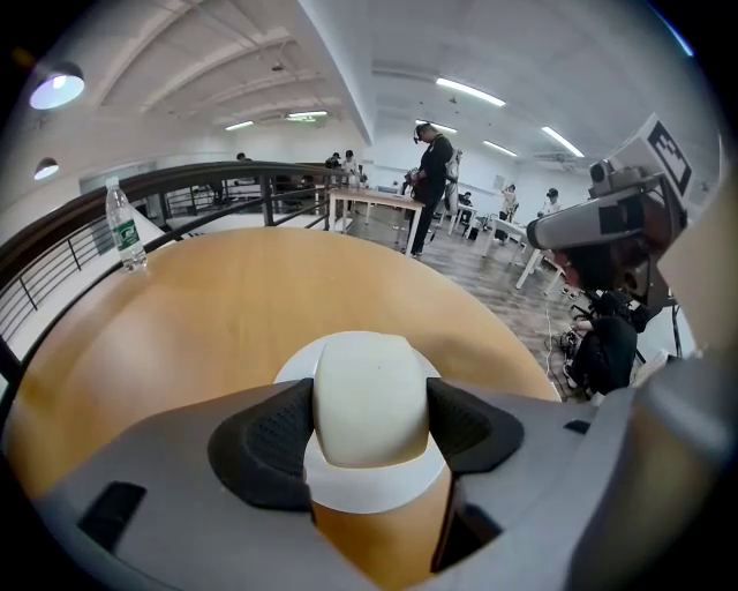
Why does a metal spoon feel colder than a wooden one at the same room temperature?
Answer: Metal conducts heat away from your hand faster than wood does.
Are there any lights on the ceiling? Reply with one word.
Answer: Yes
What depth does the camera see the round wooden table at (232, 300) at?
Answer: Approximately 21 centimetres.
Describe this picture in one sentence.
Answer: A gripper holds a pale, rounded object above a white plate on a wooden table, with people and desks in a large room behind.
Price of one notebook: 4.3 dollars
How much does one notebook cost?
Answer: 4.3 dollars
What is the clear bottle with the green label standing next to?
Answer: The bottle is standing next to the dark railing.
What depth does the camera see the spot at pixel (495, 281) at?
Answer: Approximately 220 centimetres.
